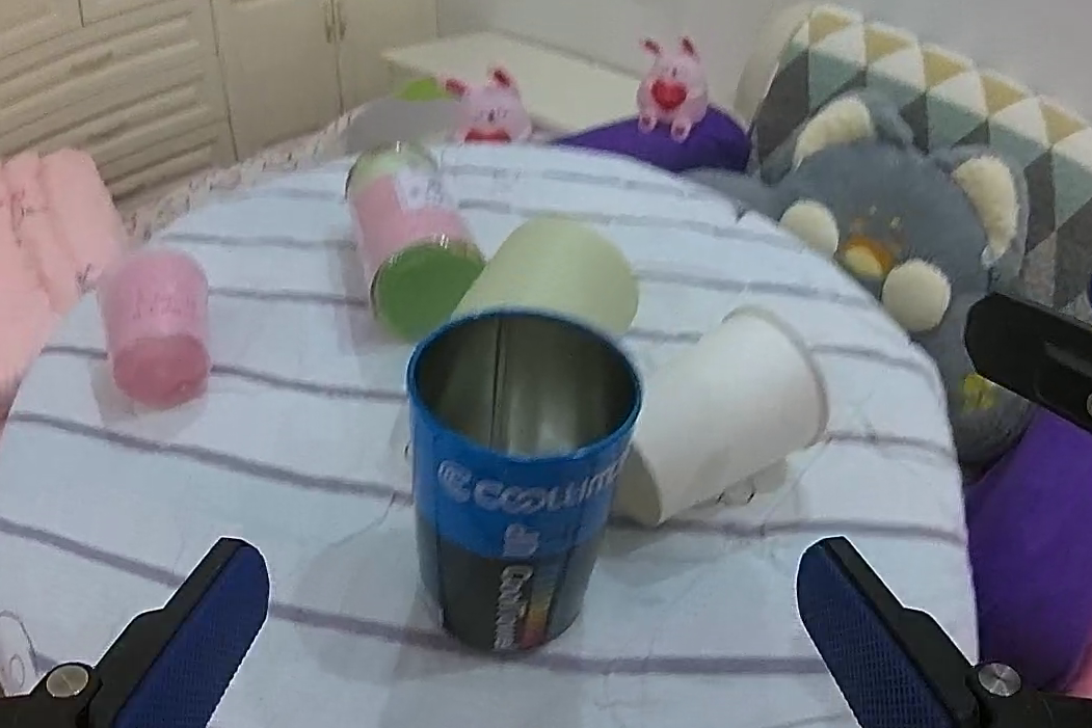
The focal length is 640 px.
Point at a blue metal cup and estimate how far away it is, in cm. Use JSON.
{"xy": [522, 404], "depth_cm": 21.9}
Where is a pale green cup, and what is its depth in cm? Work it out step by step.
Pixel: (556, 264)
Opposite edges: (486, 265), (637, 284)
Span in pixels = sqrt((637 - 486)**2 + (284 - 265)**2) = 152 px
Actual span ~ 7.3 cm
Distance = focal length * actual span / span in pixels = 640 * 7.3 / 152 = 30.7 cm
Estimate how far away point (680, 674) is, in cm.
20.8
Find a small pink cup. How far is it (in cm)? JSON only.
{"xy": [153, 297], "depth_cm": 28.6}
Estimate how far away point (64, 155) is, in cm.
114.7
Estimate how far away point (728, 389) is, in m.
0.24
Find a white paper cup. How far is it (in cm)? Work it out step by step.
Pixel: (741, 400)
Opposite edges: (672, 358), (741, 482)
Span in pixels = sqrt((741 - 672)**2 + (482 - 358)**2) = 142 px
Actual span ~ 5.8 cm
Distance = focal length * actual span / span in pixels = 640 * 5.8 / 142 = 26.1 cm
